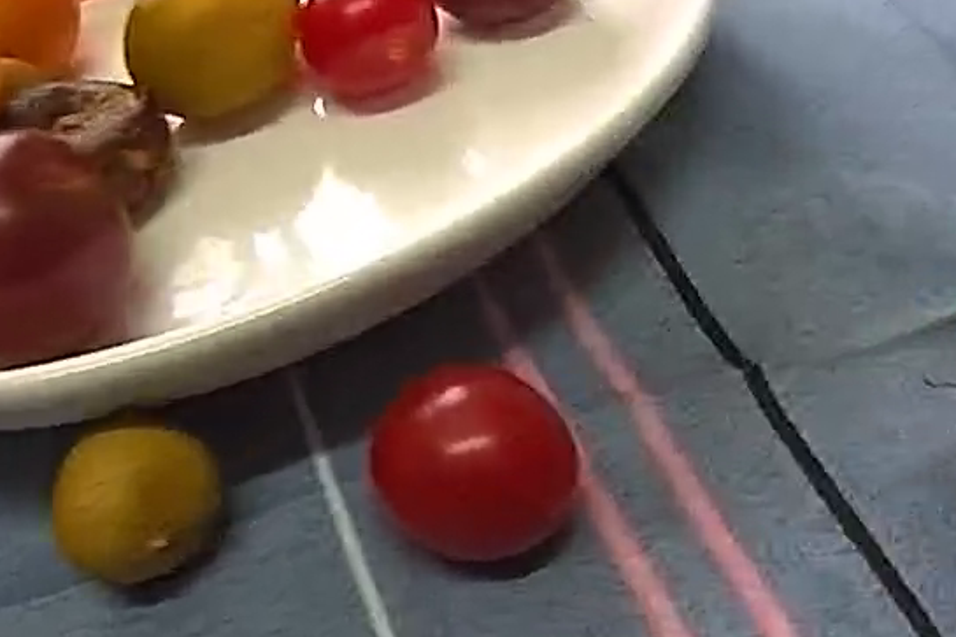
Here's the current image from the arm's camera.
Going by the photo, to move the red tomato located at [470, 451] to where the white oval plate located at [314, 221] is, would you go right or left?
Left
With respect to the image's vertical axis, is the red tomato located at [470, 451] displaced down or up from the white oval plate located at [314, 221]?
Down
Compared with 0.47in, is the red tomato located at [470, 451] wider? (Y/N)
Y
